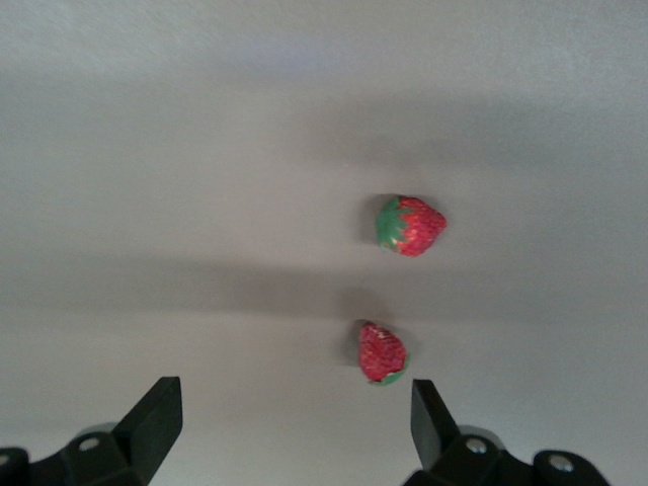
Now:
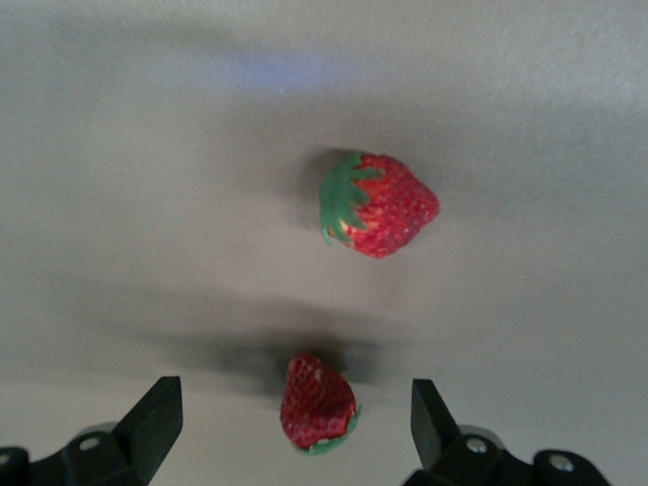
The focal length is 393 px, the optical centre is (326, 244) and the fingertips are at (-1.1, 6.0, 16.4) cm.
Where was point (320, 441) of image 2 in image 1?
[388, 374]
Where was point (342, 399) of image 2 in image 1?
[398, 348]
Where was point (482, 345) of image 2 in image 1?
[483, 305]
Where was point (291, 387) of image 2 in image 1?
[364, 344]
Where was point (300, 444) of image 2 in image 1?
[375, 378]
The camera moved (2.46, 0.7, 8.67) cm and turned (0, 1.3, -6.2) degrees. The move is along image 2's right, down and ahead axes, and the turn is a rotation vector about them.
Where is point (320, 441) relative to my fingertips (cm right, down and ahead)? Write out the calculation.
Same point in image 1: (388, 374)
Lens distortion: small
Corrected for the turn = (388, 374) rotated by (0, -1.3, 6.2) degrees = (365, 379)
Shift in y = 379 - 441 = -62 px
Pixels from centre = 379 - 244 = 135 px
Depth = (focal length * move down - pixels from centre * move ahead) / shift = (393 * 0.7 - 135 * 8.67) / (-62) = (275.1 - 1170.45) / (-62) = -895.35 / (-62) = 14.4 cm
Right of the camera = (x - centre x) * depth / focal length = (320 - 326) * 14.4 / 393 = -0.2 cm
Down from the camera = (y - centre y) * depth / focal length = (441 - 244) * 14.4 / 393 = 7.2 cm
Offset = (right, down, depth) - fingertips = (-0.2, 7.2, 14.4) - (-1.1, 6.0, 16.4) = (0.9, 1.2, -2.0) cm
Would the fingertips close on that exact spot? maybe
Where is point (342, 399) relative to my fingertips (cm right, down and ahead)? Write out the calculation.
Same point in image 1: (398, 348)
Lens distortion: small
Corrected for the turn = (398, 348) rotated by (0, -1.3, 6.2) degrees = (377, 354)
Shift in y = 354 - 399 = -45 px
Pixels from centre = 354 - 244 = 110 px
Depth = (focal length * move down - pixels from centre * move ahead) / shift = (393 * 0.7 - 110 * 8.67) / (-45) = (275.1 - 953.7) / (-45) = -678.6 / (-45) = 15.1 cm
Right of the camera = (x - centre x) * depth / focal length = (342 - 326) * 15.1 / 393 = 0.6 cm
Down from the camera = (y - centre y) * depth / focal length = (399 - 244) * 15.1 / 393 = 6.0 cm
Offset = (right, down, depth) - fingertips = (0.6, 6.0, 15.1) - (-1.1, 6.0, 16.4) = (1.7, 0.0, -1.3) cm
Would the fingertips close on that exact spot? yes
